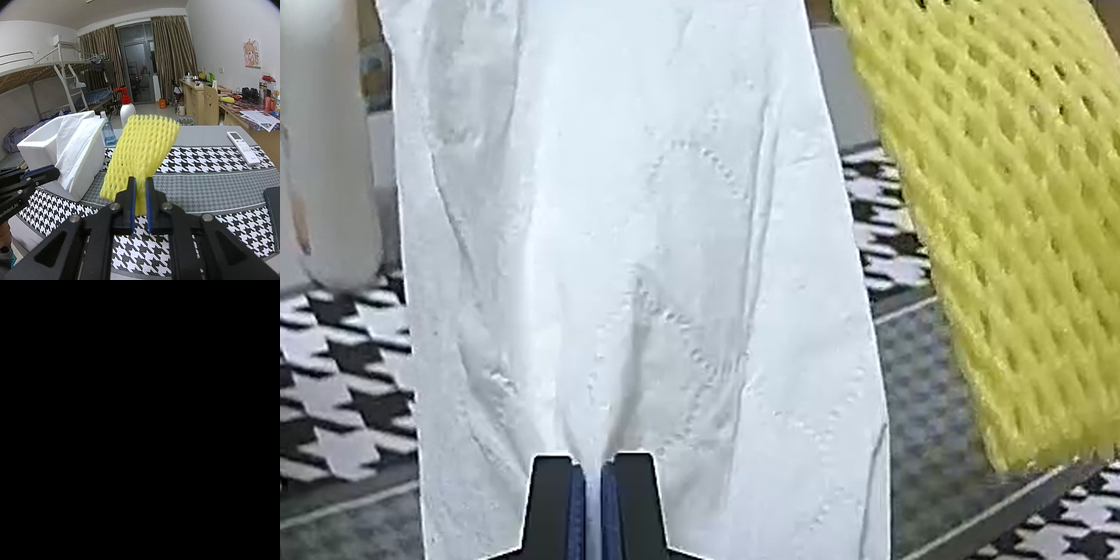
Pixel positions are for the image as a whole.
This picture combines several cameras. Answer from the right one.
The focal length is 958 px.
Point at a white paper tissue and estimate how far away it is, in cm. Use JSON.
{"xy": [635, 242], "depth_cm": 13.8}
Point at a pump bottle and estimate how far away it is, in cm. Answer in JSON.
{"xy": [311, 102], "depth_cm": 35.3}
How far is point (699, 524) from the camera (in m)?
0.130
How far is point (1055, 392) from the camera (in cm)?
15.8
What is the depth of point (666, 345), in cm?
13.5
